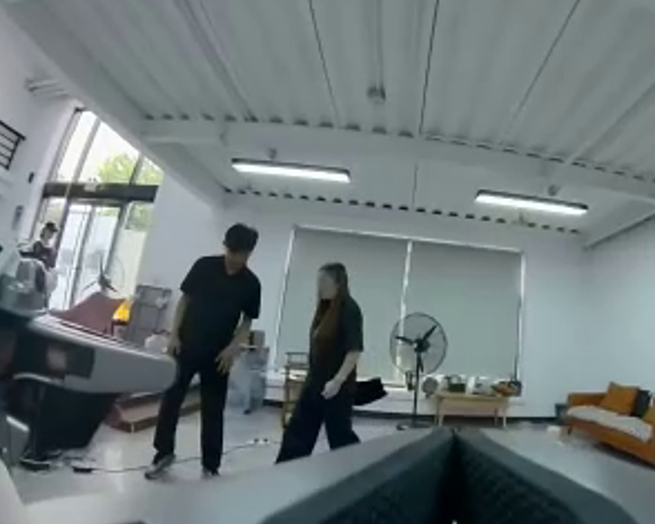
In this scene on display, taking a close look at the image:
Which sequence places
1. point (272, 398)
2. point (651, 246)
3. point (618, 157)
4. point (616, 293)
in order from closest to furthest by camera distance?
1. point (618, 157)
2. point (651, 246)
3. point (616, 293)
4. point (272, 398)

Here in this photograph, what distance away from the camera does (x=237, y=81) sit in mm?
2658

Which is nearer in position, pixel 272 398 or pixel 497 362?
pixel 497 362

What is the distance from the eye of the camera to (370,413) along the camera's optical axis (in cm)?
426.2

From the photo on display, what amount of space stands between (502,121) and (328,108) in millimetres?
1436

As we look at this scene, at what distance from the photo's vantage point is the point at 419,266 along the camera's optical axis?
4.673 m

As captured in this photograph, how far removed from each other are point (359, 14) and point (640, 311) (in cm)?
397.6

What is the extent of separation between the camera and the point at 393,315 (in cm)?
457.3

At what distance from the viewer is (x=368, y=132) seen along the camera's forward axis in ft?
9.645

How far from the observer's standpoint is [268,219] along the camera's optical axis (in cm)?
518.0

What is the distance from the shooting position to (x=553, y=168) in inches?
98.45

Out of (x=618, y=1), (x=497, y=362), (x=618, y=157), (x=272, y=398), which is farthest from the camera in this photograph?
(x=272, y=398)

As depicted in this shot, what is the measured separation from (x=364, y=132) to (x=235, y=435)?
3.062 meters

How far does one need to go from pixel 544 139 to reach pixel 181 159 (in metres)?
4.055

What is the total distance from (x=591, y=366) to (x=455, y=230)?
9.159 feet

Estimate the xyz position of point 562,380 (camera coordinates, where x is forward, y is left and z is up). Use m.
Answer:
(3.726, -3.151, -1.720)

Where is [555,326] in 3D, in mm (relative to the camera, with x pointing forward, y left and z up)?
(3915, -3137, -948)

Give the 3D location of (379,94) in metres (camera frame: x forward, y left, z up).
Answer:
(2.393, -0.327, 1.253)

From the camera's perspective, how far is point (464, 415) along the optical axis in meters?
3.886

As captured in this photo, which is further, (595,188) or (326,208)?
(326,208)

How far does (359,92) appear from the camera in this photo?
8.062 feet

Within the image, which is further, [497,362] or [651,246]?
[497,362]

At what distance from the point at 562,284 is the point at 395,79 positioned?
379.1cm
